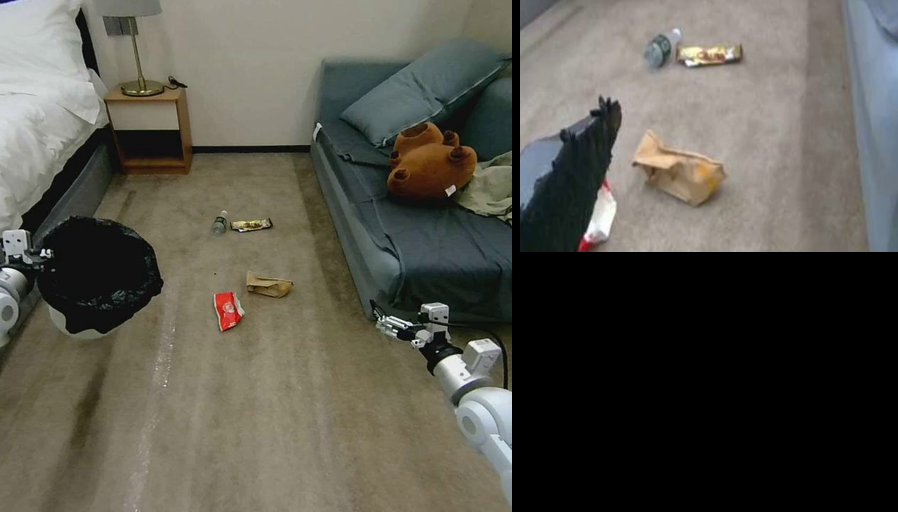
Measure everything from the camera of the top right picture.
How long would the paper bag located at (678, 174) be if I held it up to a ruler in centimeters? Just the number.
17.5

